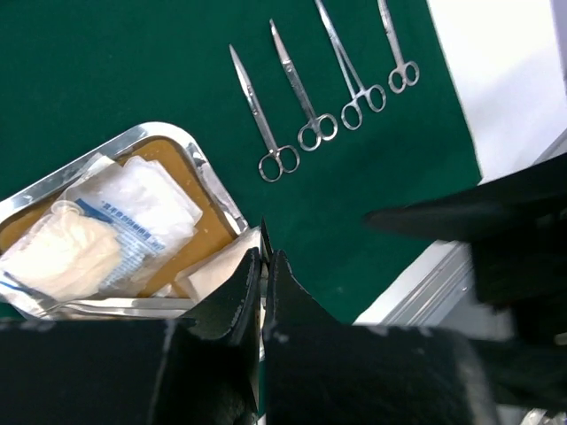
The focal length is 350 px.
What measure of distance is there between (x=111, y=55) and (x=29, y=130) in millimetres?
87

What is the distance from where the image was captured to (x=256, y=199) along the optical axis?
0.361 metres

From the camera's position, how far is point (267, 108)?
0.356 meters

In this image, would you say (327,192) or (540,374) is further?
(327,192)

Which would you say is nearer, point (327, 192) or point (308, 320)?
point (308, 320)

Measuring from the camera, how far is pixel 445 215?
0.178 meters

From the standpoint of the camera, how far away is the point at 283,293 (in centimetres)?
9.5

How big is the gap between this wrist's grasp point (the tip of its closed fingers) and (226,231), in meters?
0.204

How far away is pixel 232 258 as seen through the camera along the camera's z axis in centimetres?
33.1

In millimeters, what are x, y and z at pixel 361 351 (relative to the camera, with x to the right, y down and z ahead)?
(7, 12, 32)

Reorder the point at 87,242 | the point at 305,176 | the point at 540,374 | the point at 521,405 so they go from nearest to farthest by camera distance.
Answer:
the point at 540,374, the point at 521,405, the point at 87,242, the point at 305,176

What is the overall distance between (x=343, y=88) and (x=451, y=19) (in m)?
0.216

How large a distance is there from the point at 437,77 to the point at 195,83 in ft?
1.094

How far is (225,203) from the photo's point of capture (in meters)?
0.333

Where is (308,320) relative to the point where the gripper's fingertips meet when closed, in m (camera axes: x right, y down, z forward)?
(0.011, 0.006, -0.072)

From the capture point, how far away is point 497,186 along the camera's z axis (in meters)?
0.172

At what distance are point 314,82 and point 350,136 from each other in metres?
0.075

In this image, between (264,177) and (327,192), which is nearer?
(264,177)

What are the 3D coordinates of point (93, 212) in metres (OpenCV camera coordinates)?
(-0.147, -0.003, 0.271)

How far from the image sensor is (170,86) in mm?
309

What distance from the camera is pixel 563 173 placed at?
0.158 metres

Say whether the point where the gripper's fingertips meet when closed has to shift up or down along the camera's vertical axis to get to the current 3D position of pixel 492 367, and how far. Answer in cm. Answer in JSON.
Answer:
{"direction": "down", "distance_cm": 4.7}

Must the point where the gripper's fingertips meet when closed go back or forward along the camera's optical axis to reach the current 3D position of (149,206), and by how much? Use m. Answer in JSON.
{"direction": "forward", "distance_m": 0.143}

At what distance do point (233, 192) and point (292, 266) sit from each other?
10.9 cm

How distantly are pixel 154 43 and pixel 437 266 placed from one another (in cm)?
46.4

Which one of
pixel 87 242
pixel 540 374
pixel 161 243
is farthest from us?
pixel 161 243

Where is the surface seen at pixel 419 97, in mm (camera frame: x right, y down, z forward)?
(182, -156, 456)
